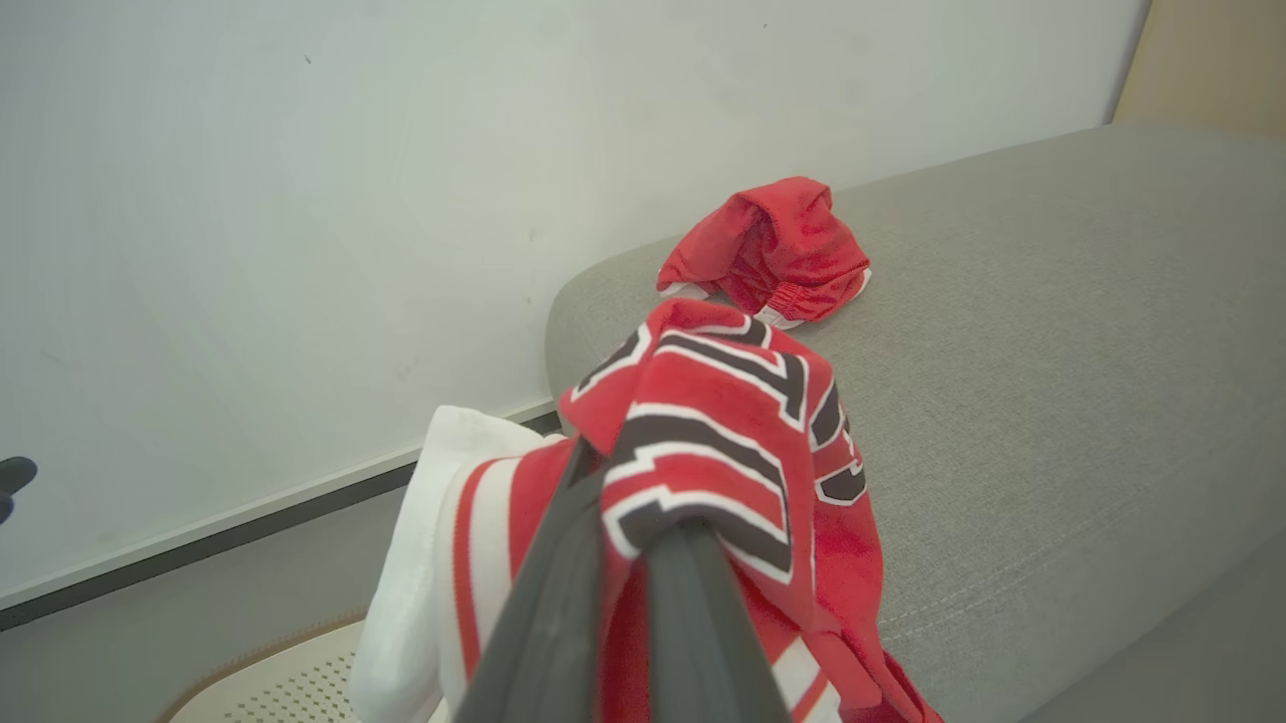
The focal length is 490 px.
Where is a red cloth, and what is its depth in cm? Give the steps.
Position in the image: (770, 249)
Edges: (723, 203), (791, 325)
Span in pixels = √((791 − 723)² + (325 − 203)²) = 140 px
True span ≈ 11.0 cm
Distance = focal length × true span / span in pixels = 490 × 11.0 / 140 = 38.5 cm
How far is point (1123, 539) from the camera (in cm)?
28.8
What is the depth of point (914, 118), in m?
0.818
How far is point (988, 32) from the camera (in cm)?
78.2
